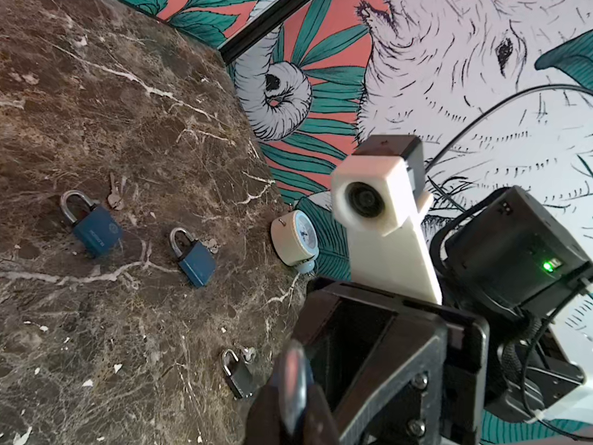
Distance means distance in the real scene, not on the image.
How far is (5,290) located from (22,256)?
1.12 inches

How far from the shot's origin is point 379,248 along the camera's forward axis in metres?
0.200

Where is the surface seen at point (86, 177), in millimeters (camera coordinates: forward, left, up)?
(371, 218, 44)

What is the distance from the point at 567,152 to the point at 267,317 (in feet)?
1.850

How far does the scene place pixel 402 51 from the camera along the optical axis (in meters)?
0.706

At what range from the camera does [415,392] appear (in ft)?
0.575

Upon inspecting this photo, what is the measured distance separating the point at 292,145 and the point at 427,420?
0.695 meters

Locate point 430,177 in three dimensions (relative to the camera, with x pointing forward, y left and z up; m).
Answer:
(0.717, -0.260, 0.084)

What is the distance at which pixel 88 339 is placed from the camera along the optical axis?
315 mm

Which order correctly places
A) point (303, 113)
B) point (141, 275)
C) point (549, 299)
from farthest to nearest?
point (303, 113), point (141, 275), point (549, 299)

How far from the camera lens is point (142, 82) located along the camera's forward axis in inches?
19.94

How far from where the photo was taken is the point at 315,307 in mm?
202

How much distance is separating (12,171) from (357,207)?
307 mm

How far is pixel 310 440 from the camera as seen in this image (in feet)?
0.251

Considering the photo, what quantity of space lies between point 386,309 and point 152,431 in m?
0.263

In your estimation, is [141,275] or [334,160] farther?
[334,160]

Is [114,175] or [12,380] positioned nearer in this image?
[12,380]

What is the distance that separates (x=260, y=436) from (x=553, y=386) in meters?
0.269

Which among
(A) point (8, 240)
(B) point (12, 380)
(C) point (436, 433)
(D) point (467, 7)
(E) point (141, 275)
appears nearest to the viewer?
(C) point (436, 433)

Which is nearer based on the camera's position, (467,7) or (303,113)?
(467,7)

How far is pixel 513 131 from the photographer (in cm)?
65.2

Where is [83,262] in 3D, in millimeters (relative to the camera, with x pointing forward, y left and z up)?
(336, 197, -33)

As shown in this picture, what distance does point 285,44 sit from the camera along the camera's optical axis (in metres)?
0.797
